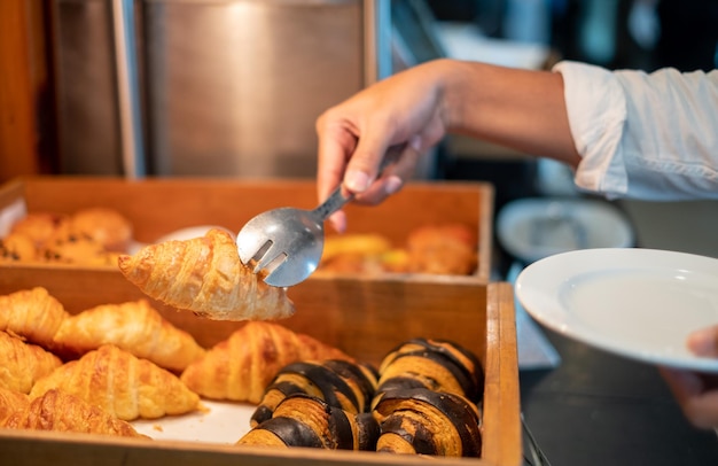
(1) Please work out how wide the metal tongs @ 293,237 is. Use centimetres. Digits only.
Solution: 5.5
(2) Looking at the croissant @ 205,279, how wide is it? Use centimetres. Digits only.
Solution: 6.0
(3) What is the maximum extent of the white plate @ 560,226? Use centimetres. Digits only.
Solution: 19.2
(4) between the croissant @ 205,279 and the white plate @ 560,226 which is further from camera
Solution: white plate
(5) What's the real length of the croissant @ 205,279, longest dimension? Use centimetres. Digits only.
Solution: 12.5
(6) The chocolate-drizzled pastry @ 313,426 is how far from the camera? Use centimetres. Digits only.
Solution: 75.0
